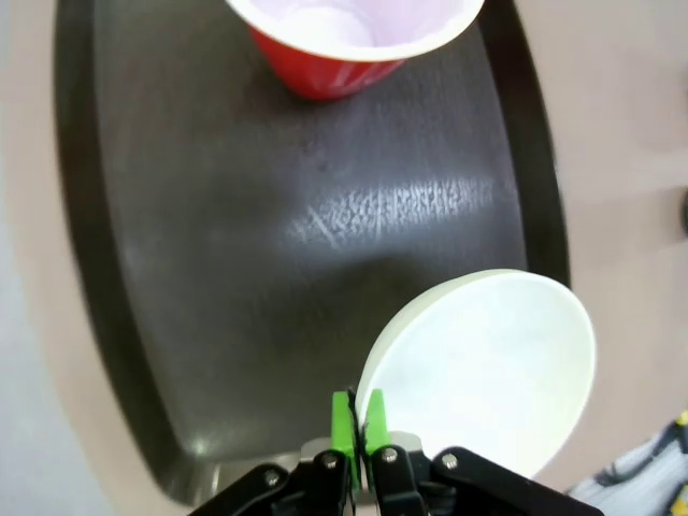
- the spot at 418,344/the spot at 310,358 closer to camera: spot at 418,344
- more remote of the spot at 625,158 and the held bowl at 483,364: spot at 625,158
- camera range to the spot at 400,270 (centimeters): 24
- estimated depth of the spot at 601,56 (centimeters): 22
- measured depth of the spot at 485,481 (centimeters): 8
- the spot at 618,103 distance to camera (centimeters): 22
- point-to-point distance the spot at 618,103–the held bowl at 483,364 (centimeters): 24
